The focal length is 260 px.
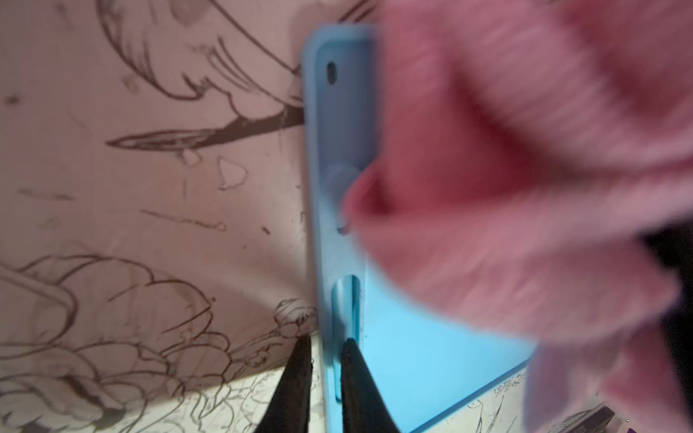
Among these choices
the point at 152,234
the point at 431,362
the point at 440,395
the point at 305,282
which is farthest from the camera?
the point at 440,395

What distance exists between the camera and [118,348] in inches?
2.53

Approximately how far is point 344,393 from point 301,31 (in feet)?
0.304

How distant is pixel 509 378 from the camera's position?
0.653 ft

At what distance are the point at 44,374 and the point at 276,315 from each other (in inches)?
2.23

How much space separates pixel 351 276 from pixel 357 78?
0.057 metres

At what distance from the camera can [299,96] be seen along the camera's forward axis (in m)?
0.059

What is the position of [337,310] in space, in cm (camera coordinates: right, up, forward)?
(-0.4, -3.1, 9.2)

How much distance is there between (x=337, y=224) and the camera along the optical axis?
0.078 meters

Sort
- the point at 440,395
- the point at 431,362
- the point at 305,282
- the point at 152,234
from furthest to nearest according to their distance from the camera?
the point at 440,395 → the point at 431,362 → the point at 305,282 → the point at 152,234

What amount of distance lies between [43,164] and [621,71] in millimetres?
112

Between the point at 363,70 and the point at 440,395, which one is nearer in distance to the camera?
the point at 363,70

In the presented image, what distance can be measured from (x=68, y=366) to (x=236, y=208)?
56mm

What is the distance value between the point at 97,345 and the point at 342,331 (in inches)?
2.80

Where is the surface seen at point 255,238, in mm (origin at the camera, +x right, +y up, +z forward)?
(-25, -5, 69)

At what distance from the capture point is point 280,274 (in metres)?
0.077

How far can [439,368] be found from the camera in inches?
5.67

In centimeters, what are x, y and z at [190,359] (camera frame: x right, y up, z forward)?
(-4.7, -4.0, 7.5)

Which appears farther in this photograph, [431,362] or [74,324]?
[431,362]

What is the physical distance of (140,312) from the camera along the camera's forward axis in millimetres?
63

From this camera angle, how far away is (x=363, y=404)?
0.068 meters

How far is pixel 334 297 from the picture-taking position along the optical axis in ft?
0.292

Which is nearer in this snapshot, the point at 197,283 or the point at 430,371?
the point at 197,283
